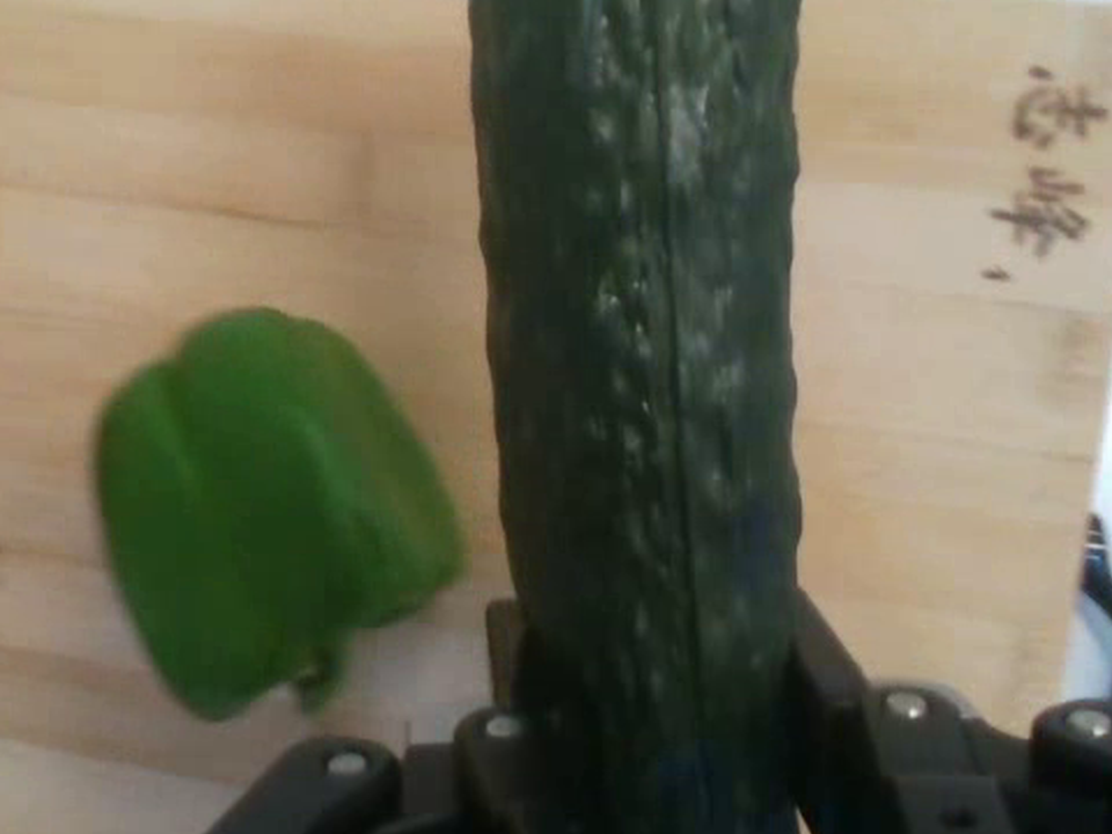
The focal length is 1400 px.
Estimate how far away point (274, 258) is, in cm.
34.6
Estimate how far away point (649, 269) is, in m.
0.144
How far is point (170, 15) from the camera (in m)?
0.352
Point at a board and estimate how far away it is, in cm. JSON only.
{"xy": [8, 165], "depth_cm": 36.0}
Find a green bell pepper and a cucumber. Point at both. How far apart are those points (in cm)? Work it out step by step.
Green bell pepper: at (265, 538), depth ≈ 28.8 cm
Cucumber: at (642, 350), depth ≈ 14.5 cm
Gap across the image ≈ 6.1 cm
Depth gap = 28.8 - 14.5 = 14.3 cm
Total distance = √(gap across the image² + depth gap²) = √(6.1² + 14.3²) = 15.5 cm
